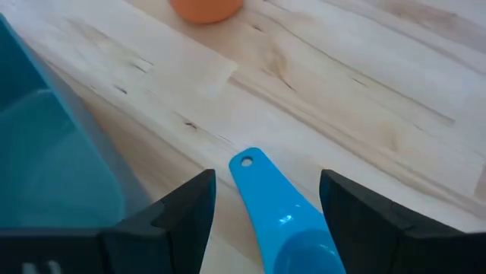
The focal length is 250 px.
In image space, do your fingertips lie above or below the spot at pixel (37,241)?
above
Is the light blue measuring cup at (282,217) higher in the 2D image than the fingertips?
no
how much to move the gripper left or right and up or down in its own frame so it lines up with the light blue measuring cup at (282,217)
0.6 inches right; 2.0 inches down
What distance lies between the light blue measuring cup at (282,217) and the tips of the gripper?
about 2.7 inches
